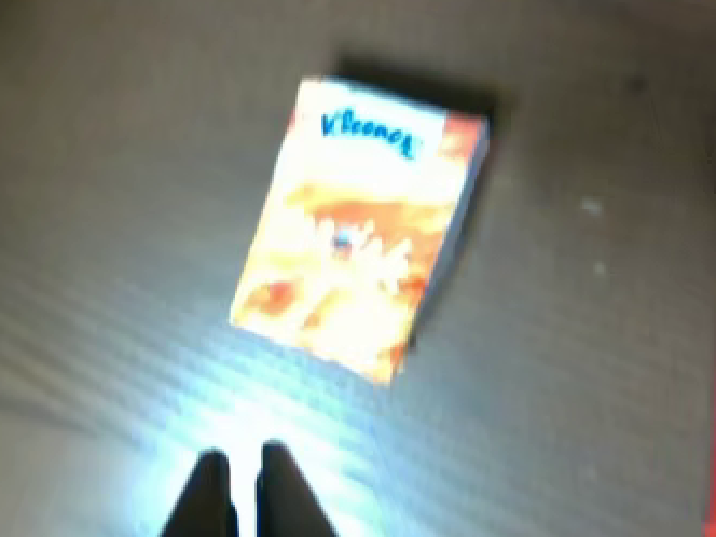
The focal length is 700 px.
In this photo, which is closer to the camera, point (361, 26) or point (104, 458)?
point (361, 26)

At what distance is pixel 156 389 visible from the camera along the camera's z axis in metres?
0.235

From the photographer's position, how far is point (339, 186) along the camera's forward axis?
0.195 m

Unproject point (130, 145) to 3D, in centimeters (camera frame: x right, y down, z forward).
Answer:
(-7.7, -4.2, 22.8)

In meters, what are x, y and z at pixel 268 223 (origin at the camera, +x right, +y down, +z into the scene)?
(-0.026, -0.013, 0.199)

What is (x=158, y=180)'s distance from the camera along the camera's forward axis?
22.7 cm

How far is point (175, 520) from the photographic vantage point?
2.80 inches

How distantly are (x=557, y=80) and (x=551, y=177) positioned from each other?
0.027 metres

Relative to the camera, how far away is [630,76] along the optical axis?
0.205 metres

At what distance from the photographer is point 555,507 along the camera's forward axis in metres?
0.220

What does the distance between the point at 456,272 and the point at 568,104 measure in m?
0.056

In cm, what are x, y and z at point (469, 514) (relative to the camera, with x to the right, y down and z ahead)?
(3.2, 7.4, 22.3)

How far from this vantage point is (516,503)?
0.725ft

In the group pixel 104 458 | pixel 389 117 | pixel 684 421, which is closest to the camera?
pixel 389 117

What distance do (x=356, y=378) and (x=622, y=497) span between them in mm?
81

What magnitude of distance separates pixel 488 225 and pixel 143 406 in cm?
12.9

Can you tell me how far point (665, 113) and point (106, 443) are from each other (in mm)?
203

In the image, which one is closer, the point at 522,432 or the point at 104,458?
the point at 522,432

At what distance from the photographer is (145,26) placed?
8.78 inches

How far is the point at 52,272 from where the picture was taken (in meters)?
0.236

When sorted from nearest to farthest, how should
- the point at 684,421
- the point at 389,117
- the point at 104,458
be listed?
the point at 389,117, the point at 684,421, the point at 104,458

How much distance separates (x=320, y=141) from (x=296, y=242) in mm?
29

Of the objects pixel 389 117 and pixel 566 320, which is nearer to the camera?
pixel 389 117
